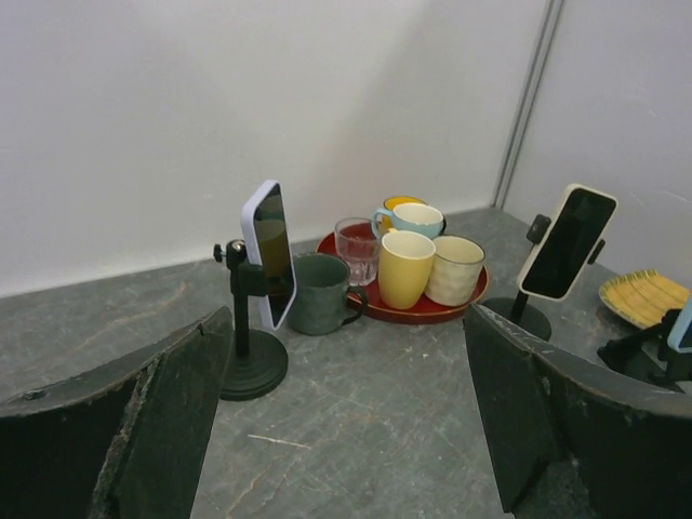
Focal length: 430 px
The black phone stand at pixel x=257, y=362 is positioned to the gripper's left.
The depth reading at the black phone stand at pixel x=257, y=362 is 520 millimeters.
